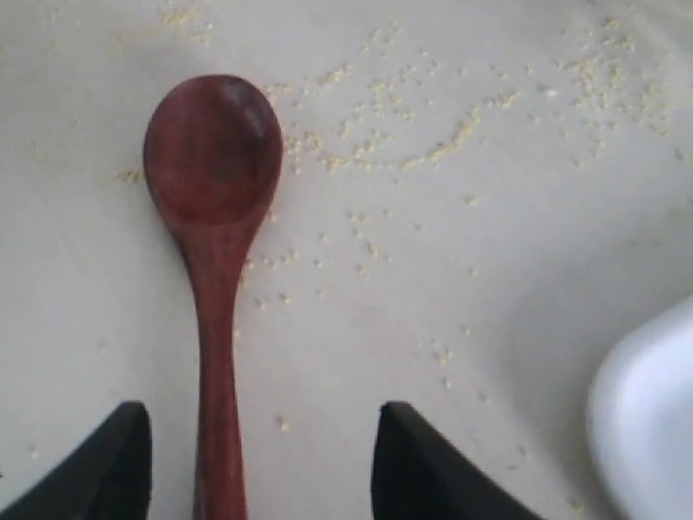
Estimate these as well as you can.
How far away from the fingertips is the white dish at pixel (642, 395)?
4.0 inches
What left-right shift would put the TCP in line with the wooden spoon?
0.6 inches left
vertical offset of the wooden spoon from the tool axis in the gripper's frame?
1.6 inches up
